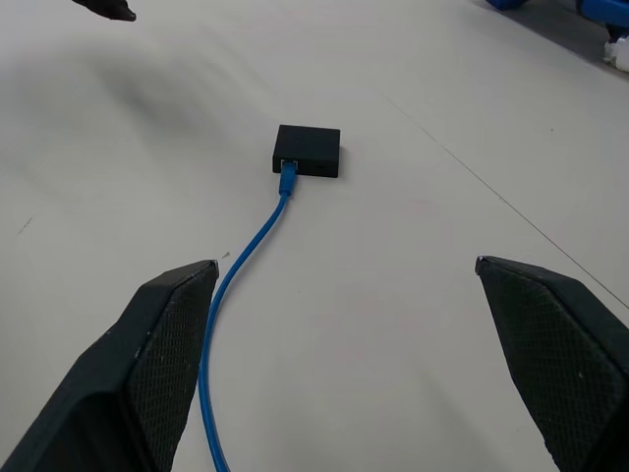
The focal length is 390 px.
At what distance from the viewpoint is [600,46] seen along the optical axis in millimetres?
514

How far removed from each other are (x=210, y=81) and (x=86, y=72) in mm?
126

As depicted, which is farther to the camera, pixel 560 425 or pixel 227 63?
pixel 227 63

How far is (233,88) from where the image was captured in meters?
0.391

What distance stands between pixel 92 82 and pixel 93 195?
157mm

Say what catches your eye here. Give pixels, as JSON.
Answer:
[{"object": "cable", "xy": [241, 260]}]

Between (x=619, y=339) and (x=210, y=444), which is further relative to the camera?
(x=210, y=444)

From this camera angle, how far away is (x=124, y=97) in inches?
14.56

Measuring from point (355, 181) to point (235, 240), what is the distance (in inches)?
4.42

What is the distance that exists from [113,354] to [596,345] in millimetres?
78

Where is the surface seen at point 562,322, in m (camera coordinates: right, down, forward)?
(0.046, 0.016, 0.069)

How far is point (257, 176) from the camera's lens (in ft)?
1.037

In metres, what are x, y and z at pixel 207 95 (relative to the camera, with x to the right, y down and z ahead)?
(-0.100, -0.138, 0.380)

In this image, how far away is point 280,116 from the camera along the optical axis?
368 mm

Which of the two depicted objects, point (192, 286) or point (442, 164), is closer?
point (192, 286)

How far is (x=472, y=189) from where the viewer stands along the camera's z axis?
12.95 inches

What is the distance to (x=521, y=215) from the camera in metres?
0.314

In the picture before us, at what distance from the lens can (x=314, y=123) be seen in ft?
1.194
